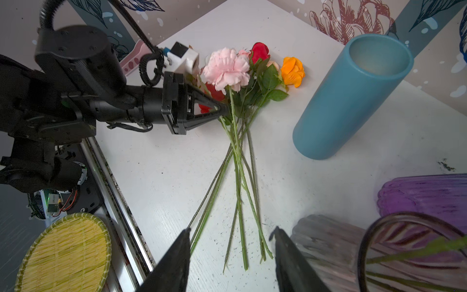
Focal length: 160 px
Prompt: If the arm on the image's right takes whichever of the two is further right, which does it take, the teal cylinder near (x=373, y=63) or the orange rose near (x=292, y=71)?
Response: The teal cylinder

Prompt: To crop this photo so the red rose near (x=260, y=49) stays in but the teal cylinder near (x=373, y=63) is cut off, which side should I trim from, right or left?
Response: Right

